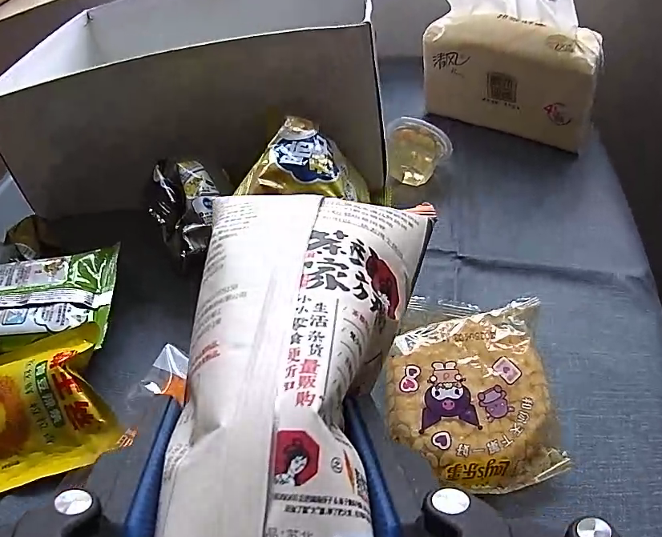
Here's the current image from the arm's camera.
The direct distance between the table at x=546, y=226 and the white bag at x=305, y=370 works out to 25 centimetres.
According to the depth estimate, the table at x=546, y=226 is 30 centimetres from the camera.
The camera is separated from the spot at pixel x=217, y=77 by 27 centimetres.
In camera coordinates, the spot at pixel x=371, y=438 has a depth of 10 centimetres.
